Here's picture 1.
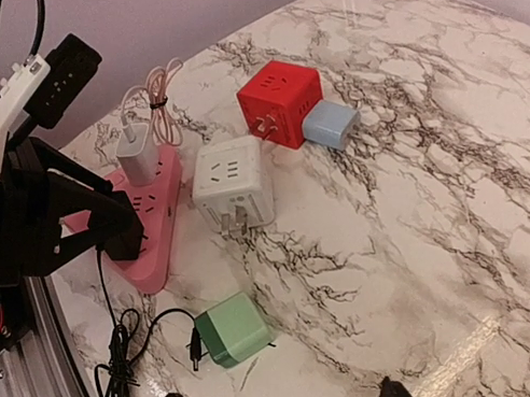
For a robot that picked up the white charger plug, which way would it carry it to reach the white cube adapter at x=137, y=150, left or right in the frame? left
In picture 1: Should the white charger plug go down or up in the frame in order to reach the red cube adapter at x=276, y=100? up
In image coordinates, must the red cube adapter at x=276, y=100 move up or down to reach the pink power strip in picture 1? down
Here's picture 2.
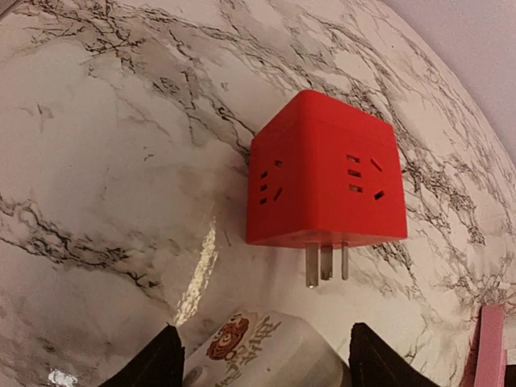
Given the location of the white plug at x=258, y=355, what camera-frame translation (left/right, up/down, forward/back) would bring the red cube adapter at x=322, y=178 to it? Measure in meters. left 0.023 m; down 0.060 m; back 0.015 m
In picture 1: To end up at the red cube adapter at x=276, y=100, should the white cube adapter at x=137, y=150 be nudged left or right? right
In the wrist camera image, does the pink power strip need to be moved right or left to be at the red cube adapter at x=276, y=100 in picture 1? right
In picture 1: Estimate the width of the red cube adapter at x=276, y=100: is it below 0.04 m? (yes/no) no
